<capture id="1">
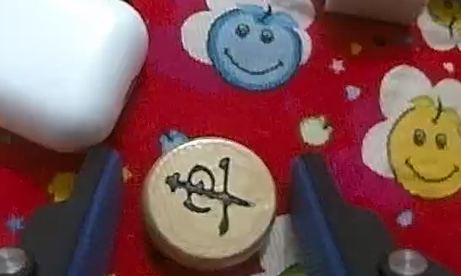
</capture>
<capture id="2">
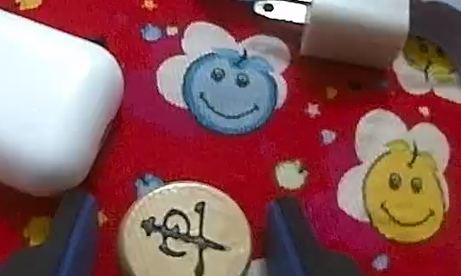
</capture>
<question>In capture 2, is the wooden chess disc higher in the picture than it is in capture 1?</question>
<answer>no</answer>
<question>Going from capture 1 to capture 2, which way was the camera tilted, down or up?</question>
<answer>up</answer>
